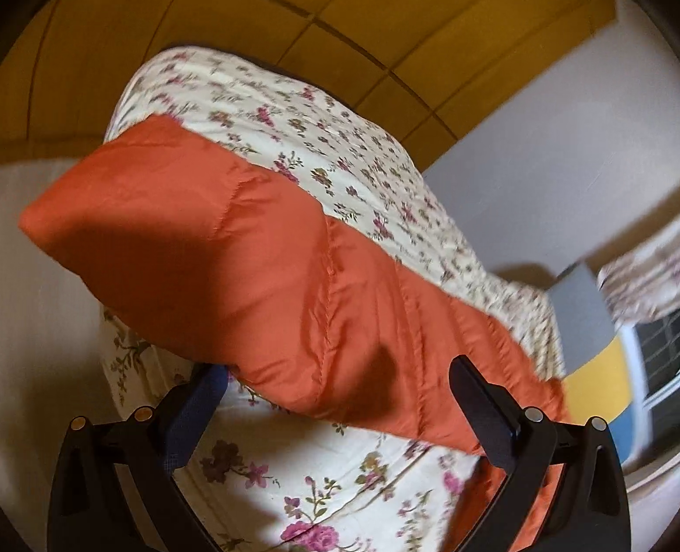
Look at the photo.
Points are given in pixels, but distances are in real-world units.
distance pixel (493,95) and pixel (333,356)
1656 mm
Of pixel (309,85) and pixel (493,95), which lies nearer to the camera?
Pixel (309,85)
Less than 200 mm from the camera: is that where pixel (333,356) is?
Yes
